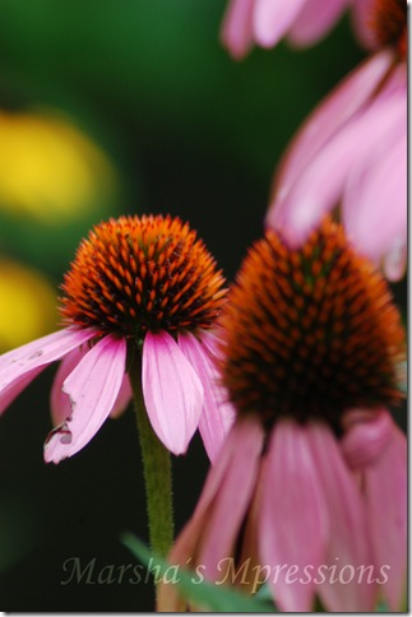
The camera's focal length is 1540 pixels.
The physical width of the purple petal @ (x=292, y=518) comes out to 0.011 m.
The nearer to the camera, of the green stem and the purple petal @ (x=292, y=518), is the purple petal.
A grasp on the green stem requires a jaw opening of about 0.005 m.
